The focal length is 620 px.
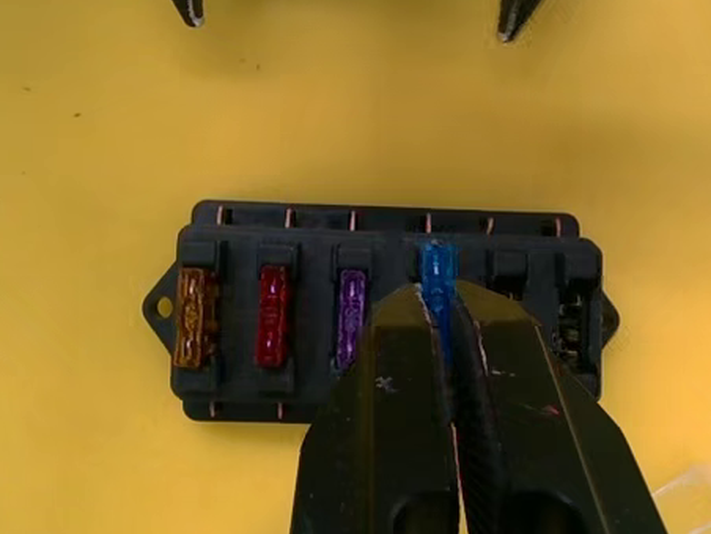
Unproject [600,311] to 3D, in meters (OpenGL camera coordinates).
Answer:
(0.052, -0.009, -0.129)

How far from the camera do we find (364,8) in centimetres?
14.9

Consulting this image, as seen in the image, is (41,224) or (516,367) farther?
(41,224)

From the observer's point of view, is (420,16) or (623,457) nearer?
(623,457)

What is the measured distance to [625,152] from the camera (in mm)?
151

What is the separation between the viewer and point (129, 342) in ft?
0.474

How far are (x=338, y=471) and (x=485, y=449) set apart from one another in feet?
0.049

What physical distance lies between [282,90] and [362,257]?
0.048 meters

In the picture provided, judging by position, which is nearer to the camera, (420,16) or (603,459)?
(603,459)

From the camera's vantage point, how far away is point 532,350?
0.073 meters

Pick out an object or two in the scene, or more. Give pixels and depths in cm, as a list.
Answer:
- black fuse box [313,298]: 13.2 cm
- blue-teal fuse [436,267]: 10.4 cm

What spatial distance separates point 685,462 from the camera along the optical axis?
0.149 metres

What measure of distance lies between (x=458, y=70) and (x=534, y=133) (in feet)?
0.079

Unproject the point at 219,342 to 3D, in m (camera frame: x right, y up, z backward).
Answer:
(-0.028, -0.016, -0.131)

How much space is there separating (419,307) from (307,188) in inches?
2.82

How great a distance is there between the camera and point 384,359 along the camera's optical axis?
7.1cm

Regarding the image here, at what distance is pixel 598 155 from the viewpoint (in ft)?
0.496

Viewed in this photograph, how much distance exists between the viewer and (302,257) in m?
0.132
